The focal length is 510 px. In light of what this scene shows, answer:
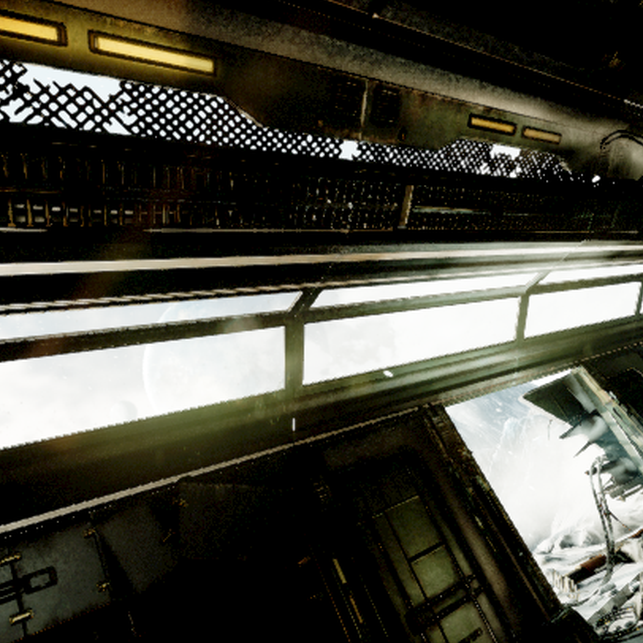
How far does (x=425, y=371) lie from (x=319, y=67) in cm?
341

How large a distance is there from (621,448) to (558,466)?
14418mm

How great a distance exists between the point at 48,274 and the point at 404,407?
3868 millimetres

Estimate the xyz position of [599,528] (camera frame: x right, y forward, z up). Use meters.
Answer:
(6.22, 11.20, -4.67)

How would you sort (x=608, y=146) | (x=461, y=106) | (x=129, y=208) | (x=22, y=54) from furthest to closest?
(x=608, y=146)
(x=461, y=106)
(x=129, y=208)
(x=22, y=54)

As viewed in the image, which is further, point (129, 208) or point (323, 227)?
point (323, 227)

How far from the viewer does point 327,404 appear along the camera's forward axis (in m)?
4.81

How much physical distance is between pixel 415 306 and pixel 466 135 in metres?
1.76

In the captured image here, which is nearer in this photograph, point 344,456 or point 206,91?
point 206,91

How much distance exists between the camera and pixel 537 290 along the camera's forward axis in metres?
6.77

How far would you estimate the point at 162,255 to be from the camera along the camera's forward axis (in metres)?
3.01

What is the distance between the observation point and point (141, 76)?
262cm

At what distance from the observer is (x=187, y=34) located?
2.70 m

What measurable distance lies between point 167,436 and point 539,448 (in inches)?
835

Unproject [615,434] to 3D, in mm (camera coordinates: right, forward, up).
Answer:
(4394, 7599, -1725)

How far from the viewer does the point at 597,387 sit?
7549 mm

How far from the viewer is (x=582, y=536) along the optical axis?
11.5 m

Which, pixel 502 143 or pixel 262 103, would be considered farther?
pixel 502 143

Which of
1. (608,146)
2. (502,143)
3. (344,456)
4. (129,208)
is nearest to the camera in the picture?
(129,208)

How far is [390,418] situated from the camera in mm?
5411

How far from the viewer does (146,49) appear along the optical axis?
260 centimetres

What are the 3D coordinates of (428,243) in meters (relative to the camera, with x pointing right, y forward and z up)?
(0.89, 4.34, 0.64)

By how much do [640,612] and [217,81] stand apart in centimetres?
585
